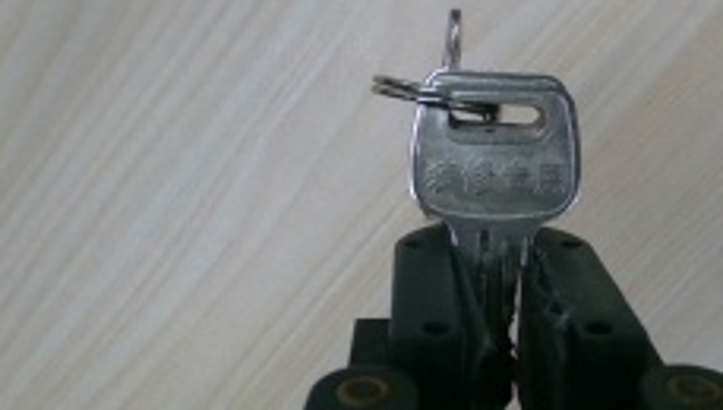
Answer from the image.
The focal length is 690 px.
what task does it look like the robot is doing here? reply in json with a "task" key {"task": "holding a key in the gripper"}
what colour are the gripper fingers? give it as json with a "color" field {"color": "black"}
Estimate the distance from the camera to the spot at (645, 279). Tell me briefly. Close to 210 mm.
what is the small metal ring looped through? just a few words the slot in the key's head
